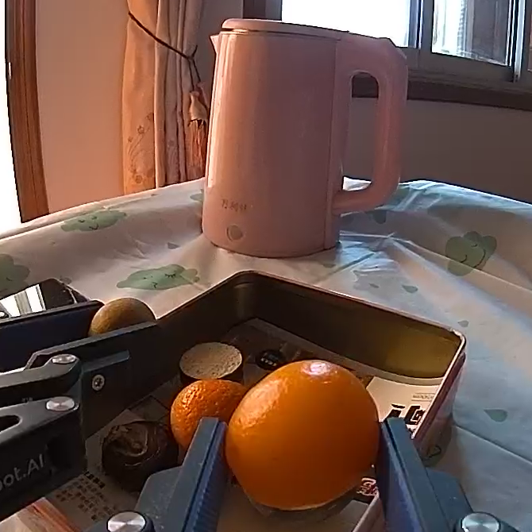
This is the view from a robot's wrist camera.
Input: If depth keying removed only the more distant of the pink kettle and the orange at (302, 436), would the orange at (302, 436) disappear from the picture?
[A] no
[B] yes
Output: A
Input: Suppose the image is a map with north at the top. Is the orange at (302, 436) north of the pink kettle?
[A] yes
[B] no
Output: B
